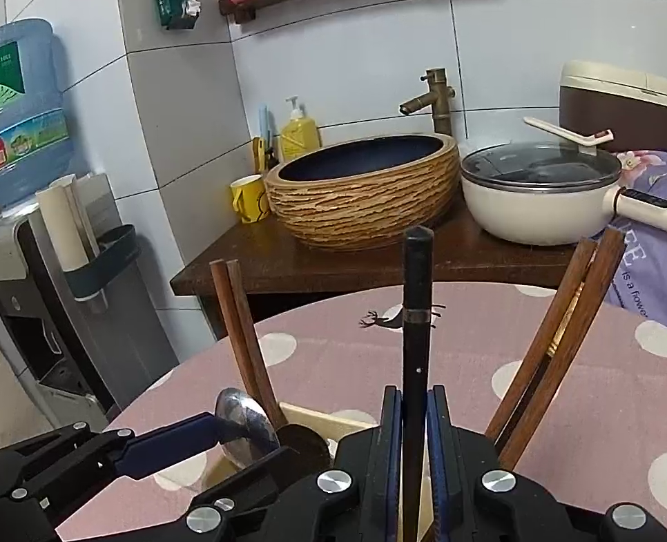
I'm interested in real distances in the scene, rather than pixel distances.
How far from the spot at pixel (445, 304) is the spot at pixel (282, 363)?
The distance is about 23.0 centimeters.

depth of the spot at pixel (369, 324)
Roughly 55.9 centimeters from the viewpoint.

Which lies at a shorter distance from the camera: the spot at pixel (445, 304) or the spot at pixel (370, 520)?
The spot at pixel (370, 520) sits closer.

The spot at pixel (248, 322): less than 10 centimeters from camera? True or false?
False

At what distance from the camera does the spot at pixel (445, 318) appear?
Around 53.1 centimeters.

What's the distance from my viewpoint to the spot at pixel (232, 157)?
Close to 109.7 centimeters.

